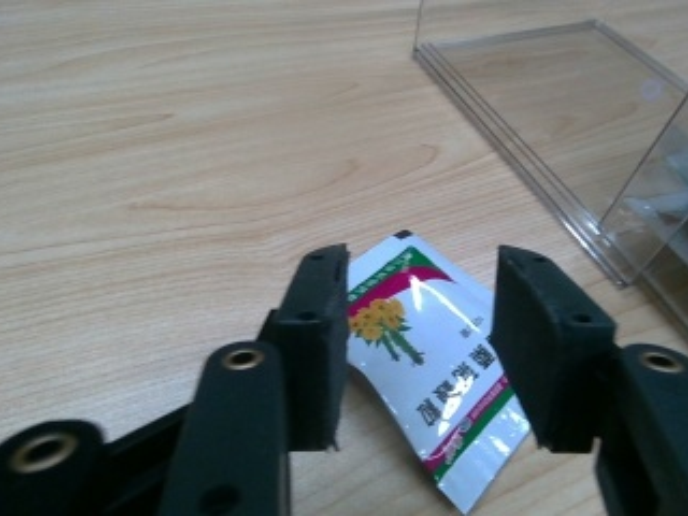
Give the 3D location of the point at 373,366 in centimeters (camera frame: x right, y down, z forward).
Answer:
(0.9, 3.3, 14.2)

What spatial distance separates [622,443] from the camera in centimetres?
6.4

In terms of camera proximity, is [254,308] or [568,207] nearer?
[254,308]

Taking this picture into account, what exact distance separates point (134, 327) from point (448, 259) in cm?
11.6

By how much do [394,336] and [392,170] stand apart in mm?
95

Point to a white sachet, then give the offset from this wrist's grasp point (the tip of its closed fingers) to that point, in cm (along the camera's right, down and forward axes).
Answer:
(426, 377), offset (0.8, 2.9, 3.0)

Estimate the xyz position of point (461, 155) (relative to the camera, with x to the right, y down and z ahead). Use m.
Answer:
(0.058, -0.050, 0.225)

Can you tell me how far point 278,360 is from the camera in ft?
0.224

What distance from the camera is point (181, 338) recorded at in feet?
0.523

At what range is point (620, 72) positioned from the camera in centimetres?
28.1

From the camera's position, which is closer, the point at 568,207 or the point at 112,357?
the point at 112,357

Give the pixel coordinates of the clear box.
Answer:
[566, 119]

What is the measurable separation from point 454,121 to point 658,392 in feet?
0.675

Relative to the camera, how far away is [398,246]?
17.6 cm

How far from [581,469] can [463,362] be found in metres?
0.048

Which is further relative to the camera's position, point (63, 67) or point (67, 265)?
point (63, 67)

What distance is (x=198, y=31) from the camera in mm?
282

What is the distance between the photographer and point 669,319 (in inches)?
6.69

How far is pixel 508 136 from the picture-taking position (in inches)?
9.19
